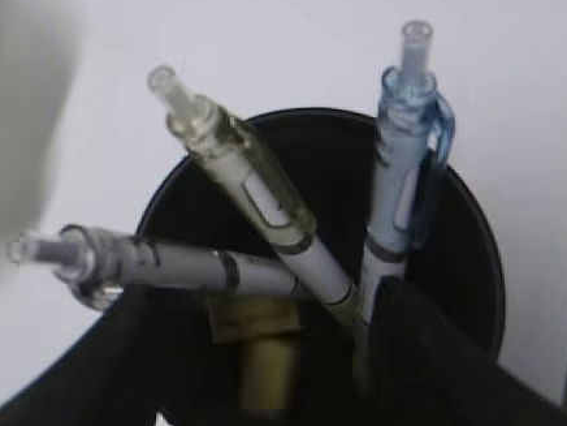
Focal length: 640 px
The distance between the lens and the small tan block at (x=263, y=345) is 19 cm.
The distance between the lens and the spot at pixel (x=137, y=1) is 25 cm.
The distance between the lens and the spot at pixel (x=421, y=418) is 9 cm.
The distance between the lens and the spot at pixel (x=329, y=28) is 25 cm.
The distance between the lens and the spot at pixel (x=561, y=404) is 22 cm.
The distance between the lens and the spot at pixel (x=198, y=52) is 25 cm.
